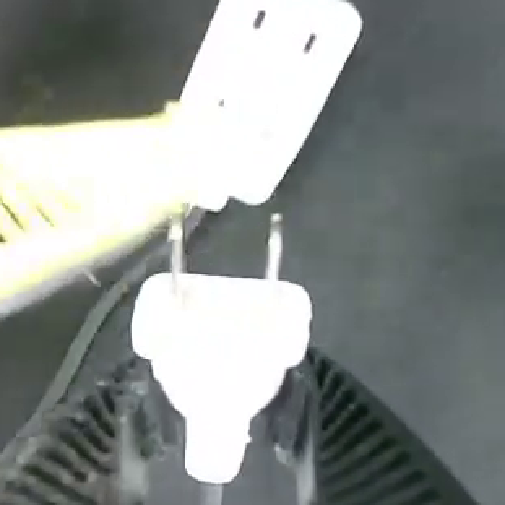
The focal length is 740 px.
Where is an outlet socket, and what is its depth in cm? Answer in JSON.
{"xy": [268, 70], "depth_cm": 16.2}
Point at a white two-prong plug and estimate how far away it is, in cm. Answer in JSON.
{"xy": [220, 330], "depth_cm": 12.1}
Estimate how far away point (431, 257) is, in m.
0.204
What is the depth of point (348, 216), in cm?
20.0
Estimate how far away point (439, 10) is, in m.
0.174
